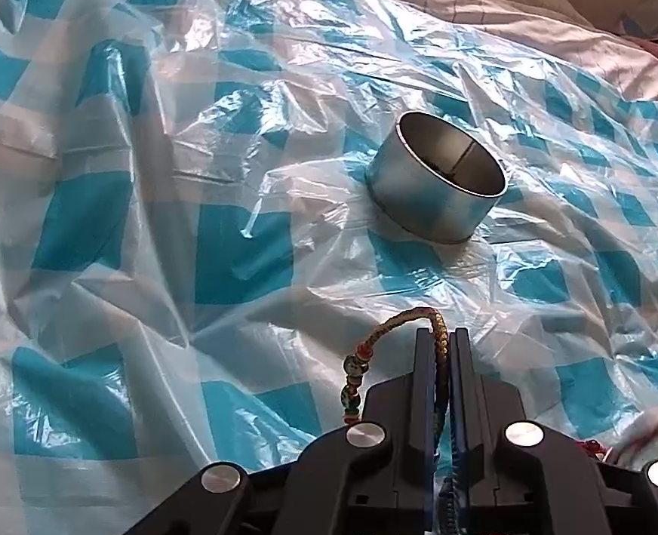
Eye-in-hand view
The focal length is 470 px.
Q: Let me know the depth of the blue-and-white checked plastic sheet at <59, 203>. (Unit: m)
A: 0.227 meters
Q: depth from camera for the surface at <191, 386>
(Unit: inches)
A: 7.9 inches
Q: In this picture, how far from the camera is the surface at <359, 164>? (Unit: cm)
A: 35.4 centimeters
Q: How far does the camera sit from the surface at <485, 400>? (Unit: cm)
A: 9.2 centimeters
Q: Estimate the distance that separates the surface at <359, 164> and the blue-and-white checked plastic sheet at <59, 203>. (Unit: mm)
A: 222 millimeters
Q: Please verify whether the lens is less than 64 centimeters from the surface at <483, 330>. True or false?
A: True
